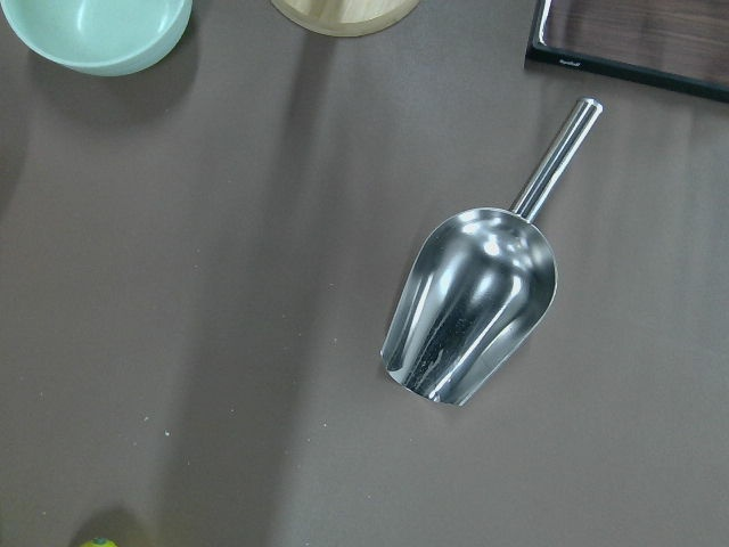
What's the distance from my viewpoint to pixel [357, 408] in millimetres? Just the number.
394

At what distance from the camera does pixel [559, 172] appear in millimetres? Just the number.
394

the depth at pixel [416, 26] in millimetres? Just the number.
420

